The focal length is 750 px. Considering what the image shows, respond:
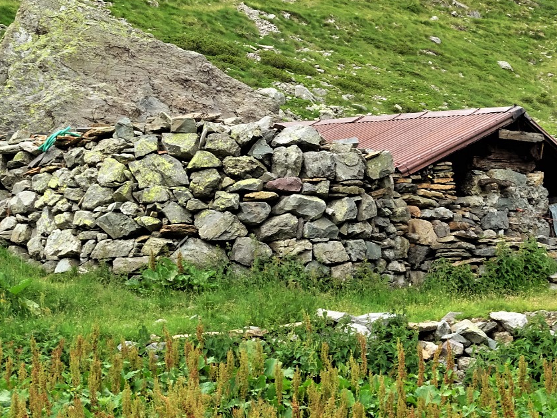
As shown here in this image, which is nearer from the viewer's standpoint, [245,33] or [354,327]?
[354,327]

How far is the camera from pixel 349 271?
44.8 feet

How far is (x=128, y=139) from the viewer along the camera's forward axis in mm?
14435

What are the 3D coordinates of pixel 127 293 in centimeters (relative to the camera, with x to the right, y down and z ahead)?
(-240, 134, 1226)

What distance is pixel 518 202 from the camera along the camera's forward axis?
16.8m

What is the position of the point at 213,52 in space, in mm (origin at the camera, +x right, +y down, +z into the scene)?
(-2857, -6927, 33176)

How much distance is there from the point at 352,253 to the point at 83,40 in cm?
943

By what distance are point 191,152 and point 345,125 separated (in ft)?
27.9

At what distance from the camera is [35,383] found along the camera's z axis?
22.7 ft

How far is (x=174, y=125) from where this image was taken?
14.2 m

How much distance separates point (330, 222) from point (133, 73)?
25.1 feet

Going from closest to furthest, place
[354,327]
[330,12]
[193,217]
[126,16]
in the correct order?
[354,327], [193,217], [126,16], [330,12]

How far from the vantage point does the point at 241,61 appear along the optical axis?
1300 inches

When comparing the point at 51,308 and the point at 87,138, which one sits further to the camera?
the point at 87,138

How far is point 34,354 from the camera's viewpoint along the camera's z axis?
24.4ft

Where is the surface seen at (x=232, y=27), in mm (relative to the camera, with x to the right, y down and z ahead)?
(-2312, -9124, 37519)

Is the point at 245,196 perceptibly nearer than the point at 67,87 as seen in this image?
Yes

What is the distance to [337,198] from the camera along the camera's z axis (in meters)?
14.0

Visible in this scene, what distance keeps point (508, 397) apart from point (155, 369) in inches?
143

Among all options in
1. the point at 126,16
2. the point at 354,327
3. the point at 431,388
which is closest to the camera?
the point at 431,388

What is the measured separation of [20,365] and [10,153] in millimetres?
9428

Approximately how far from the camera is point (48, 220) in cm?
1423

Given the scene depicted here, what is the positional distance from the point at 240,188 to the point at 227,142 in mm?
928
